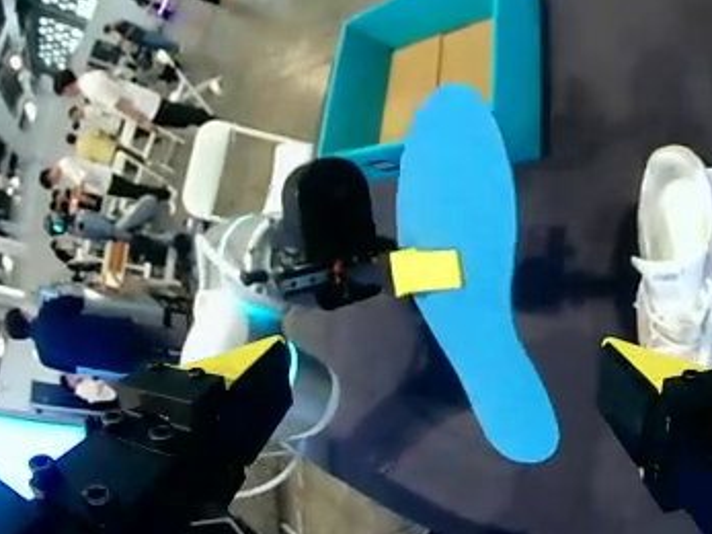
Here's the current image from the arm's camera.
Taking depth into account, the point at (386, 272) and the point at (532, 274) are 38.4 cm apart.
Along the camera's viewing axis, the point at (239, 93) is 373.7 cm out.
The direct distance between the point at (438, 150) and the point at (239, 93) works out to 398.2 cm.
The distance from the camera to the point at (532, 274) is 57.3 cm.
